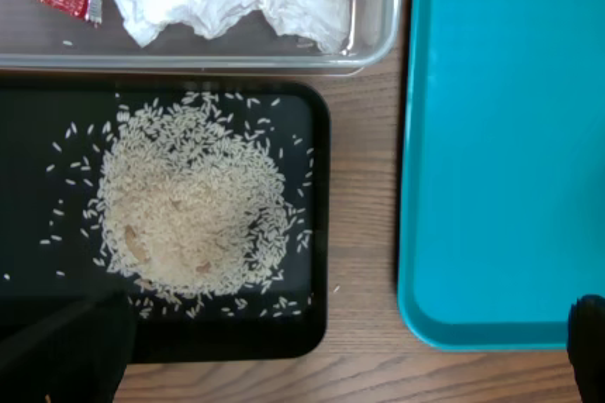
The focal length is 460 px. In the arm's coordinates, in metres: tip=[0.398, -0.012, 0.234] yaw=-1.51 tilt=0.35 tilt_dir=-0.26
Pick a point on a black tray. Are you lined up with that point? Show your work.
Black tray: pixel (0, 116)
Going straight down, the gripper lands at: (314, 155)
Offset right in the image ≈ -0.211 m
Offset up in the image ≈ 0.029 m
Image right, in the arm's axes = (cos(yaw), sin(yaw)) = (cos(-1.51), sin(-1.51)) = (0.061, -0.998)
Image up, in the arm's axes = (-sin(yaw), cos(yaw)) = (0.998, 0.061)
Move = offset right * image right + offset up * image up = -0.211 * (0.061, -0.998) + 0.029 * (0.998, 0.061) = (0.016, 0.212) m
New position = tip + move = (0.398, -0.012) + (0.016, 0.212) = (0.414, 0.200) m
Length of the move = sqrt(0.016^2 + 0.212^2) = 0.213 m
Lined up (within 0.02 m)? 0.213 >= 0.02, so no
